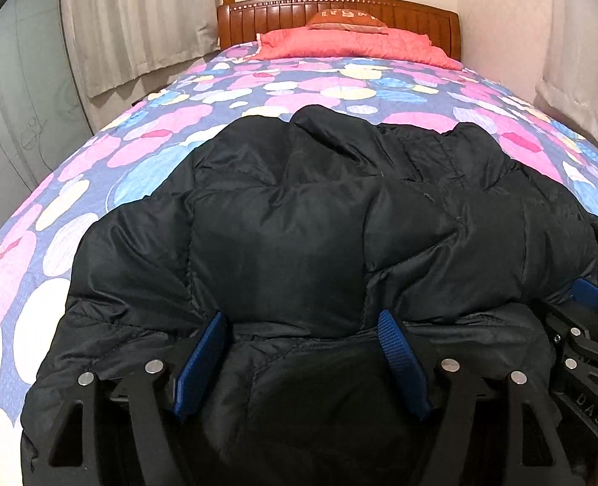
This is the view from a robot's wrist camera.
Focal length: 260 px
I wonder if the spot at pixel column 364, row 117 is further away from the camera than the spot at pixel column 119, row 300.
Yes
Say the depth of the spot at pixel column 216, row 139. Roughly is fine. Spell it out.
Sixteen centimetres
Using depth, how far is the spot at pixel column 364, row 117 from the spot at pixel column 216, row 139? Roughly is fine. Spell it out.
Twenty-two centimetres
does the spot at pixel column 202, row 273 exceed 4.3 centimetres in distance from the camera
Yes
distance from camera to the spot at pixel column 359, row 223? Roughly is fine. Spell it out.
Ten centimetres
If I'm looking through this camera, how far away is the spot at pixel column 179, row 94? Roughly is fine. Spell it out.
Fifty-six centimetres
